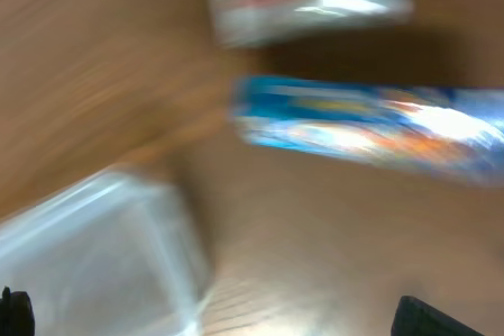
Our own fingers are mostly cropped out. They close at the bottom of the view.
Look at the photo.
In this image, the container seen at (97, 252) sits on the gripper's left.
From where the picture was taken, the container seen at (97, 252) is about 35.2 centimetres away.
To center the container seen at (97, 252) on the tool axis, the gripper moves 11.3 centimetres left and 12.9 centimetres down.
